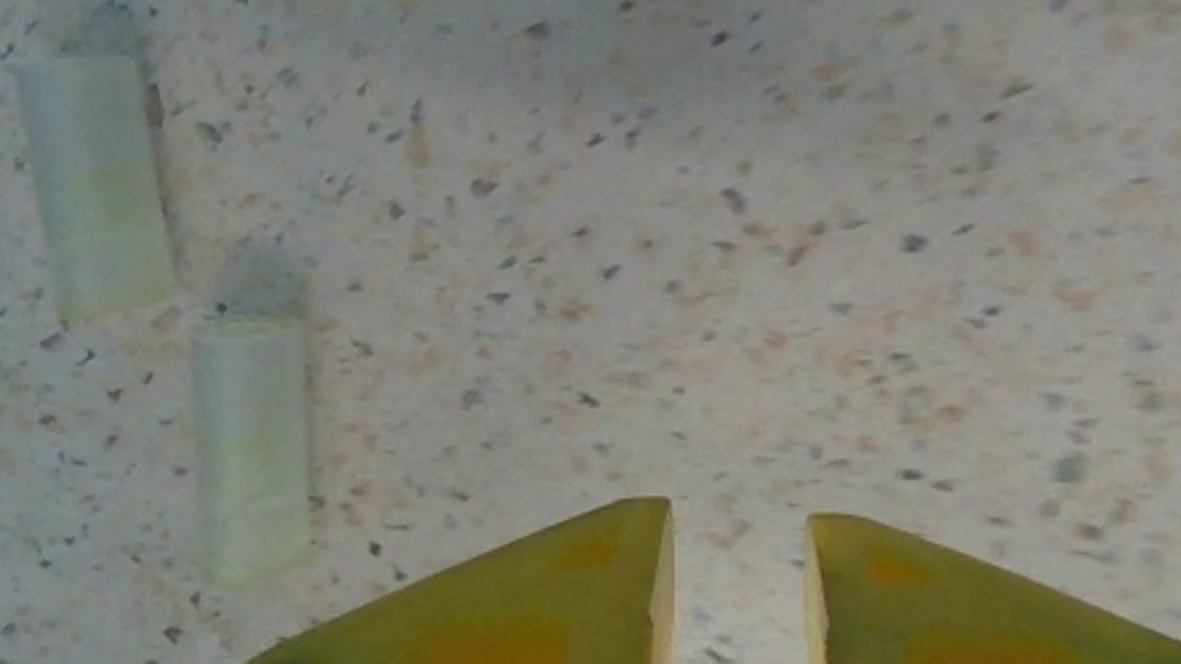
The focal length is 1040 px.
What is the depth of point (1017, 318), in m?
0.14
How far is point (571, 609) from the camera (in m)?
0.07
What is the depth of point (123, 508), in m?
0.16
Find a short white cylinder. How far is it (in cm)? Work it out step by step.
Position in the image: (83, 105)
Opposite edges: (76, 58), (117, 311)
Size in pixels = sqrt((117 - 76)**2 + (311 - 58)**2) = 256 px
Actual size ~ 3.5 cm
Depth = focal length * actual size / size in pixels = 1040 * 3.5 / 256 = 14.2 cm
